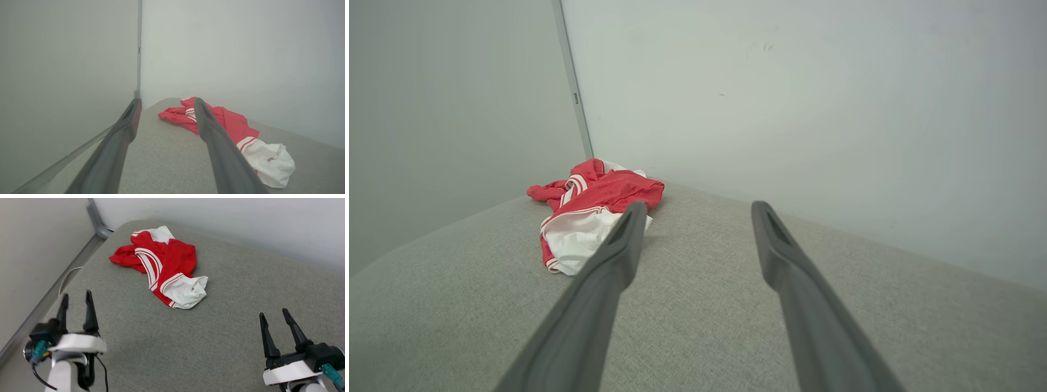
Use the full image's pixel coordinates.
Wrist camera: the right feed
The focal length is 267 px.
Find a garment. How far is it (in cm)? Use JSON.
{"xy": [594, 207], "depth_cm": 35.0}
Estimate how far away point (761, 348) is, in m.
0.210
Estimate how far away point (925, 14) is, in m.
0.365
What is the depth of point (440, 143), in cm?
68.1
